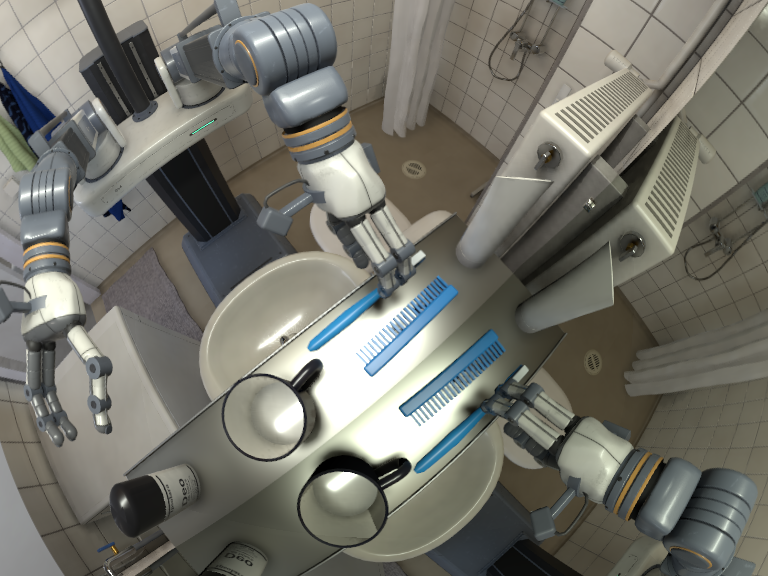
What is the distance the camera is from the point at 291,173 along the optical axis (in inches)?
74.17

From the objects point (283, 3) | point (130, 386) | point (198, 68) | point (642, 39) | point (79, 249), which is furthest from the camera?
point (79, 249)

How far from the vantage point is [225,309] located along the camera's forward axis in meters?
0.812

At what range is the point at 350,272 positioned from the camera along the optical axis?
2.877 feet

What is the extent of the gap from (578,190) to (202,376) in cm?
91.4

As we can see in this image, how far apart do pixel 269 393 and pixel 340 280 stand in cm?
59.6

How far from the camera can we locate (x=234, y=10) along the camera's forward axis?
0.217 metres

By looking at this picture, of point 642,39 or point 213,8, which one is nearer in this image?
point 213,8

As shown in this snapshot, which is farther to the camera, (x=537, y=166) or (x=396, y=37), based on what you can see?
(x=396, y=37)

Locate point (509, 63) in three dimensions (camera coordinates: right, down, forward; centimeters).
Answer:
(73.4, -131.2, 143.7)

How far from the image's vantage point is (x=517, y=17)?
116.8 centimetres

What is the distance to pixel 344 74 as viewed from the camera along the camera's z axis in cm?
173.3

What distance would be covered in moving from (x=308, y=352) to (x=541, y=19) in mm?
1857

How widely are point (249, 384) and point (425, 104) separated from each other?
2100 mm

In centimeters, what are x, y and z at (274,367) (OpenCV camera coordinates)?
(-12.7, 9.2, 34.6)

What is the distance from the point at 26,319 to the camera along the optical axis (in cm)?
16.2

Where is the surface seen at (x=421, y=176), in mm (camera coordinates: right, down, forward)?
(241, -717, 1953)

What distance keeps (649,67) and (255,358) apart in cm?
133.4

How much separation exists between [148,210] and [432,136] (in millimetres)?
1942

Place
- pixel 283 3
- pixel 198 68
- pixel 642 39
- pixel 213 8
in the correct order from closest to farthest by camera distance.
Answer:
pixel 213 8, pixel 198 68, pixel 642 39, pixel 283 3

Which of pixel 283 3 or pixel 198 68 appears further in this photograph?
pixel 283 3

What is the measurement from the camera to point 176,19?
0.772 metres

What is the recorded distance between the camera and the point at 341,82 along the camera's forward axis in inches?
8.26
